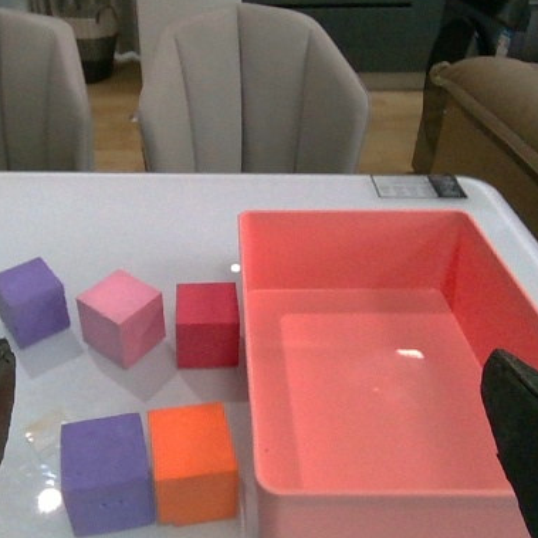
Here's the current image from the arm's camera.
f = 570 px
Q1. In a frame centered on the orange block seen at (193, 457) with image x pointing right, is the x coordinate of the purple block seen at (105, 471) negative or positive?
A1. negative

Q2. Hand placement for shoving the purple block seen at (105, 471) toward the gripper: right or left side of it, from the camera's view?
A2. left

